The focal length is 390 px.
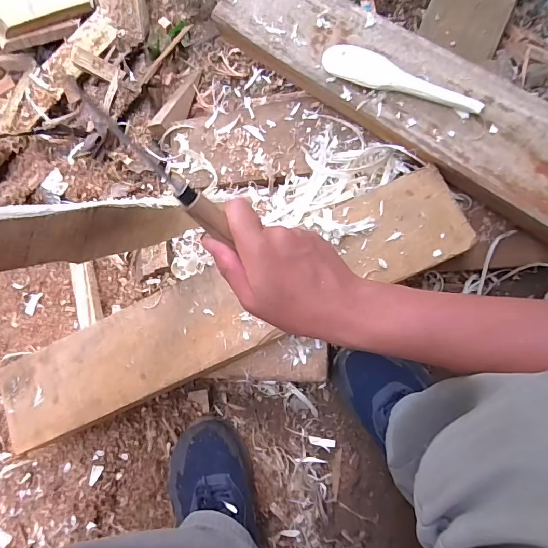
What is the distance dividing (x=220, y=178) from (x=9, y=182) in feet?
1.23

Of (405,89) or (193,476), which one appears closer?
(405,89)

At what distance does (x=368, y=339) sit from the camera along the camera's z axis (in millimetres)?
294

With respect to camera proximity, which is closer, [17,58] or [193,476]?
[193,476]

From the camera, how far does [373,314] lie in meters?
0.29

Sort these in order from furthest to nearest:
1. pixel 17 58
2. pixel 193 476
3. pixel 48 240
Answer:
pixel 17 58 > pixel 193 476 > pixel 48 240

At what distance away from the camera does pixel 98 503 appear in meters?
0.55

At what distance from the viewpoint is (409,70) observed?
485mm

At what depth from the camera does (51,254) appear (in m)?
0.32

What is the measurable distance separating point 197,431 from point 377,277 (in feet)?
1.06

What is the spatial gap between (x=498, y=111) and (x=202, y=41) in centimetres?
59.2

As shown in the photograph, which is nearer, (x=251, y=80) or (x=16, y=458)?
(x=16, y=458)

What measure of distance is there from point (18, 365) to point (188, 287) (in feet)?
0.86

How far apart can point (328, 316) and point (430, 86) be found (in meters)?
0.34

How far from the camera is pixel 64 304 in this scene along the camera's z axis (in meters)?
0.64

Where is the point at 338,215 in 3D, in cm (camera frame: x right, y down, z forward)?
(8.1, -7.4, 49.4)

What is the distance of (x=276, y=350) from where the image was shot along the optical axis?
1.741 feet

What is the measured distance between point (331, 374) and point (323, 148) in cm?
32.2

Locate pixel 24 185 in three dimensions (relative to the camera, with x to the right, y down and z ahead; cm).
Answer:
(-40.7, -14.5, 64.3)

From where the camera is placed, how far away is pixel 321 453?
55.1 cm

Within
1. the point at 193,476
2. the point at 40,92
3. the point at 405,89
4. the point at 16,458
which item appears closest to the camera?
the point at 405,89

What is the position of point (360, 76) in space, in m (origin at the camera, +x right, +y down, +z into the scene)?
(0.107, -0.245, 0.490)

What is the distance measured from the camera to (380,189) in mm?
492
